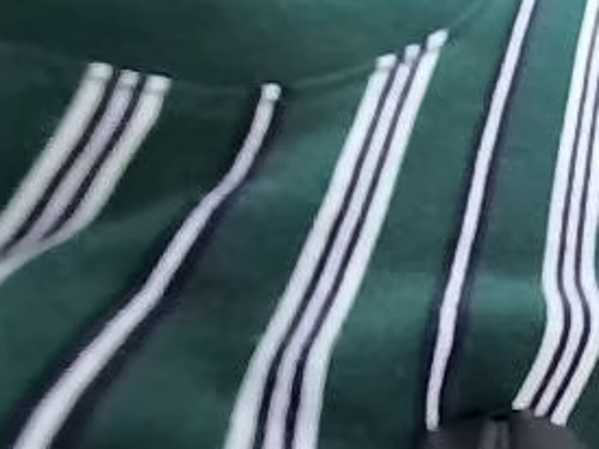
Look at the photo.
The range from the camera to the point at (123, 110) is 4.1 inches.
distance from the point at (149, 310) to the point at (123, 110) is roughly 1.2 inches
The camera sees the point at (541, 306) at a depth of 3.7 inches.
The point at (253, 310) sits 3.6 inches from the camera.
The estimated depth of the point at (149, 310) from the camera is 3.5 inches.
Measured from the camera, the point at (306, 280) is 3.7 inches away.
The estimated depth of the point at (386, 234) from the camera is 3.9 inches.
